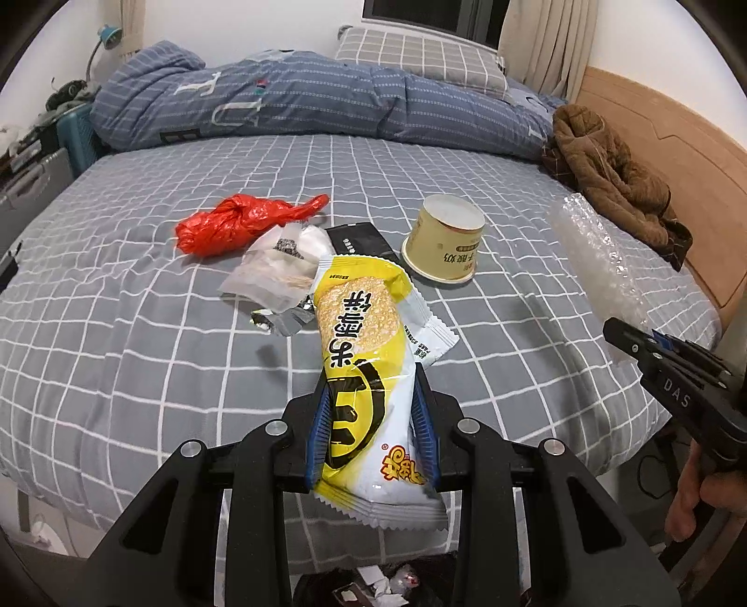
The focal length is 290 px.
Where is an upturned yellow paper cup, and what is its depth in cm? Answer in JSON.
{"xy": [444, 243], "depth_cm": 25.9}
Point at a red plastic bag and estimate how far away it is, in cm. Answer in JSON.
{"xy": [234, 224], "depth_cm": 25.9}
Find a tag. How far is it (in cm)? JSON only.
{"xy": [276, 271], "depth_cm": 23.2}
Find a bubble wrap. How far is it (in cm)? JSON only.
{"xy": [602, 262], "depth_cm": 15.7}
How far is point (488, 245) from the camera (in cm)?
35.5
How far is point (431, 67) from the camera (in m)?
0.684
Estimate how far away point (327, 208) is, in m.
0.367
